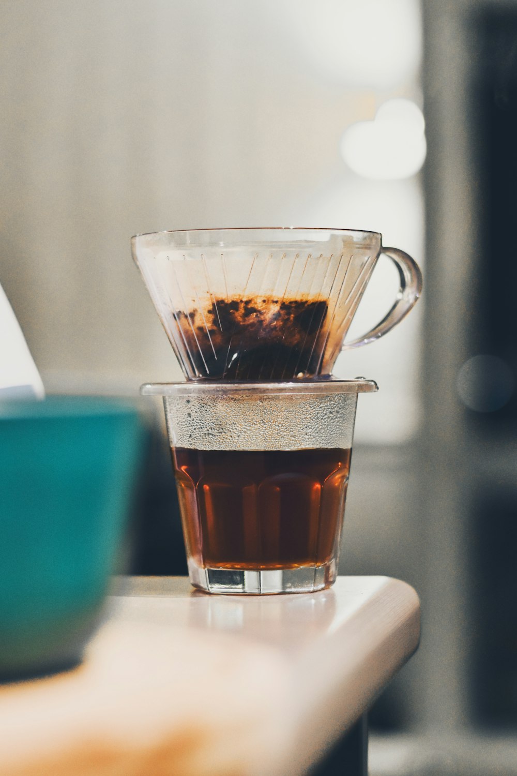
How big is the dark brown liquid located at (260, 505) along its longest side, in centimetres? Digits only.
7.0
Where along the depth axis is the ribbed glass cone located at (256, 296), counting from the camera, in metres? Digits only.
0.537
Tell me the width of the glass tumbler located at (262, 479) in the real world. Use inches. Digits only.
3.5
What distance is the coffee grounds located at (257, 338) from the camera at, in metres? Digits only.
0.535
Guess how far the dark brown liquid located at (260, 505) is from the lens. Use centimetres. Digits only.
53.0
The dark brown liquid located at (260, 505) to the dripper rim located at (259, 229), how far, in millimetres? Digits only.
120
